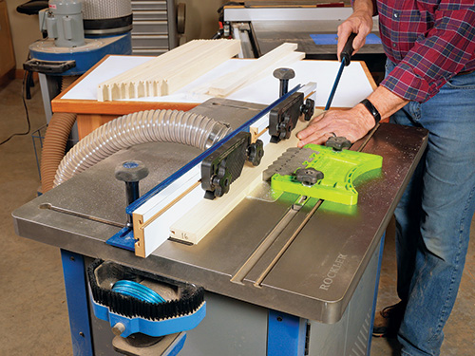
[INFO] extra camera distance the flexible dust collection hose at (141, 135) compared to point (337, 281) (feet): 1.1
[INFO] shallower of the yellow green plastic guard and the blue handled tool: yellow green plastic guard
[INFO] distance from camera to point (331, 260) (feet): 5.1
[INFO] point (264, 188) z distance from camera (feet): 5.8
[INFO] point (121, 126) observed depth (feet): 6.0
